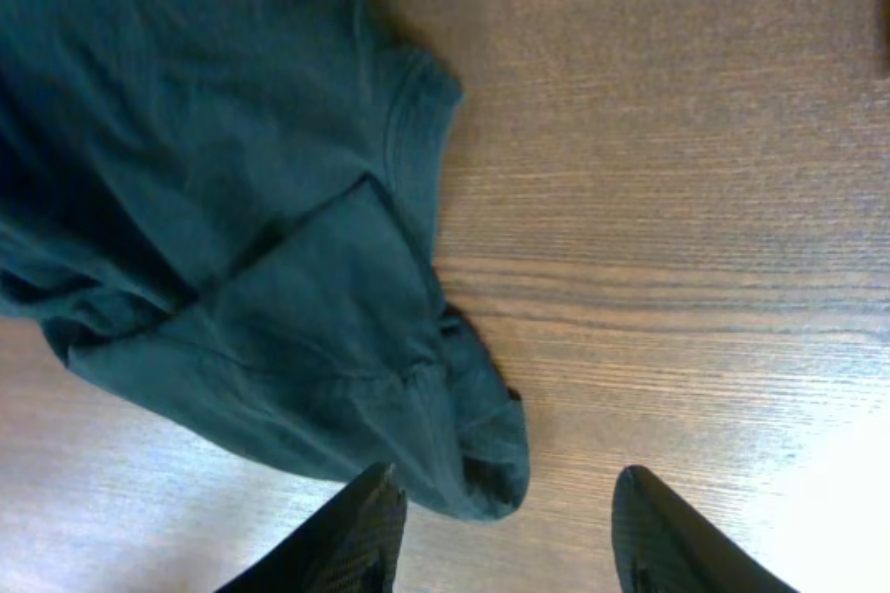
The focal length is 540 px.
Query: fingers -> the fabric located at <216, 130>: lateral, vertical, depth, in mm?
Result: left 151 millimetres, then up 34 millimetres, then forward 212 millimetres
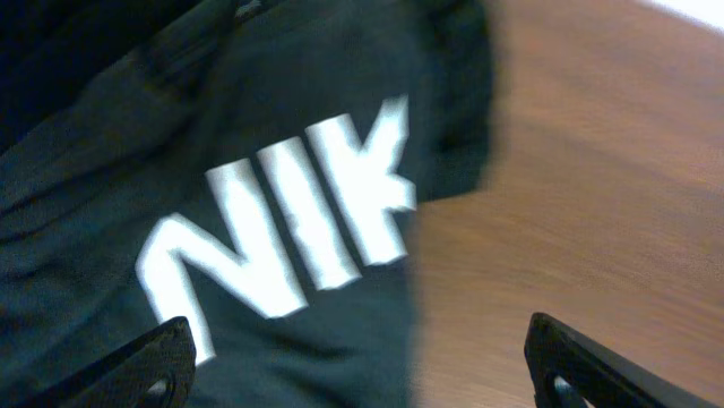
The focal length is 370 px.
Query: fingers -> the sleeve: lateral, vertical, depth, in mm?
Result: right 65 millimetres, then up 77 millimetres, then forward 211 millimetres
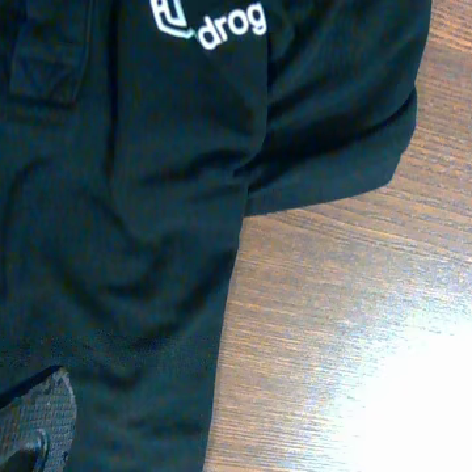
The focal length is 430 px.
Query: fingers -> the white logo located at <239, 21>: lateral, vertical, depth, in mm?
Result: left 17 millimetres, then up 75 millimetres, then forward 124 millimetres
